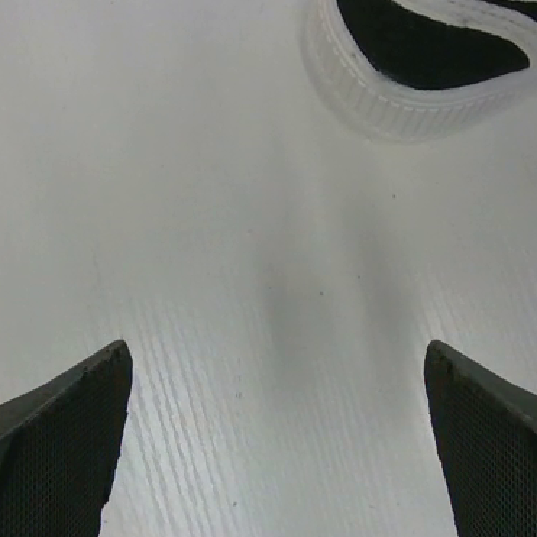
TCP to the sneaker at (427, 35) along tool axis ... 0.073 meters.
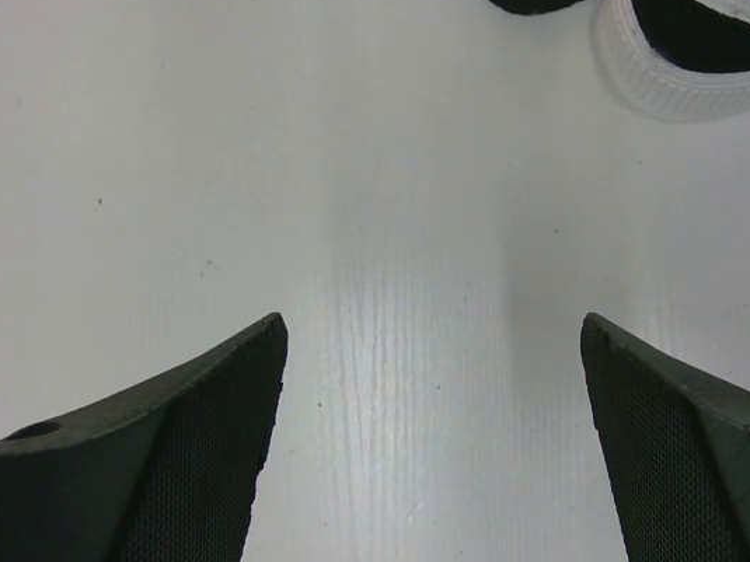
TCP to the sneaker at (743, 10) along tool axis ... 0.093 meters.
